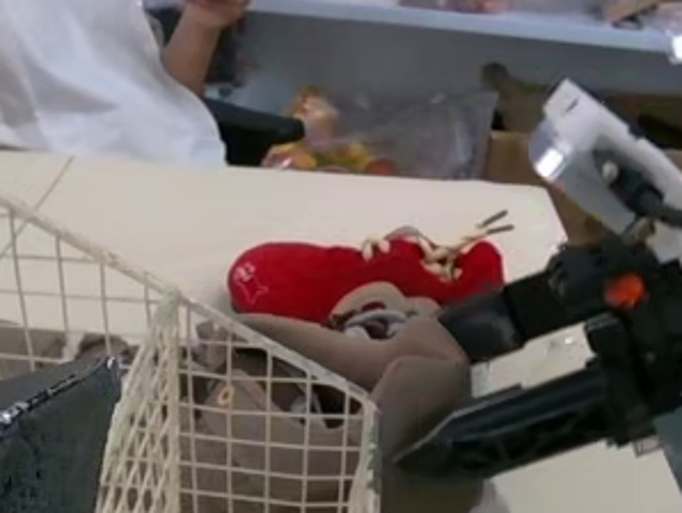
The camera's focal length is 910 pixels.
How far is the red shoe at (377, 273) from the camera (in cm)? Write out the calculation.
True span ≈ 15.4 cm
Edge pixels: (229, 292), (499, 258)
Span in pixels = √((499 − 229)² + (292 − 258)²) = 272 px
Distance from the camera = focal length × true span ÷ span in pixels = 910 × 15.4 ÷ 272 = 51.5 cm
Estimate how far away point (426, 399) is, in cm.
31.1
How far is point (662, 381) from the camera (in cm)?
30.0
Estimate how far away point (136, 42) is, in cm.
105.2
